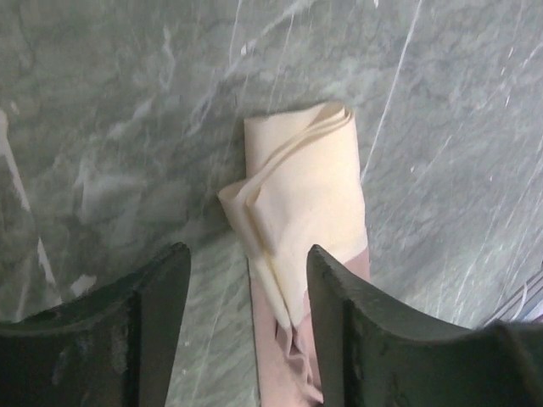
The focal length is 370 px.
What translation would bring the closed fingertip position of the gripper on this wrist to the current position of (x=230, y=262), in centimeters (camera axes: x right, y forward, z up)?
(-0.9, 2.1, -0.9)

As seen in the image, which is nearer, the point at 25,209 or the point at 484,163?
the point at 25,209

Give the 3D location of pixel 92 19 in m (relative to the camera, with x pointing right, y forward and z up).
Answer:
(-0.053, 0.106, 0.055)

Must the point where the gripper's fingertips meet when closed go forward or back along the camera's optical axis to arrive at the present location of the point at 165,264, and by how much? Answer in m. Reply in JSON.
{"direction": "back", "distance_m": 0.037}

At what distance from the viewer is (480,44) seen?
24.6 centimetres

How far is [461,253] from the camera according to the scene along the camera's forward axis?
0.343 meters

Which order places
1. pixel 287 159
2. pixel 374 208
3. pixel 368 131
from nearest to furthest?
pixel 287 159, pixel 368 131, pixel 374 208

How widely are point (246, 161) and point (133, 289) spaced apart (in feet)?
0.264

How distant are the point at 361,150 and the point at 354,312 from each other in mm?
138

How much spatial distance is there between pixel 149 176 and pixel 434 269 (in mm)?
267

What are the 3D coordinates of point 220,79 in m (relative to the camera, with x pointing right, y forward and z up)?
(-0.019, 0.138, 0.047)

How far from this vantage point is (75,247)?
12.4 centimetres

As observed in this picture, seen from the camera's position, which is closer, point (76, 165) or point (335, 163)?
point (76, 165)

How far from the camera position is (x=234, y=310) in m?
0.181

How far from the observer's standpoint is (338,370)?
3.23 inches

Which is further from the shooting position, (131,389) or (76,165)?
(76,165)

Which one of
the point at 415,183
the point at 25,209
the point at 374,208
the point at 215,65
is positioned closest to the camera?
the point at 25,209

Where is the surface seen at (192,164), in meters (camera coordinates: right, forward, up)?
(-0.031, 0.142, 0.015)

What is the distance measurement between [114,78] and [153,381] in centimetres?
9.1

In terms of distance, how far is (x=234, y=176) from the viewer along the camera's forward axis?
0.512ft

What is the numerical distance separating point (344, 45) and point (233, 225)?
9.8cm

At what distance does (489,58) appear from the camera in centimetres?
26.0

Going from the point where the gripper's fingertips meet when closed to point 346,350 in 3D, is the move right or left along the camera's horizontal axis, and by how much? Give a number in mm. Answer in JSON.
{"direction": "right", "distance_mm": 26}

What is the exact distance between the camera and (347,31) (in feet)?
0.557

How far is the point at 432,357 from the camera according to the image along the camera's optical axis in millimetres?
45

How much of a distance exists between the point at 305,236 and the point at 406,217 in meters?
0.111

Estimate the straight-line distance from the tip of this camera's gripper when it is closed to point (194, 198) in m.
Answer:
0.029
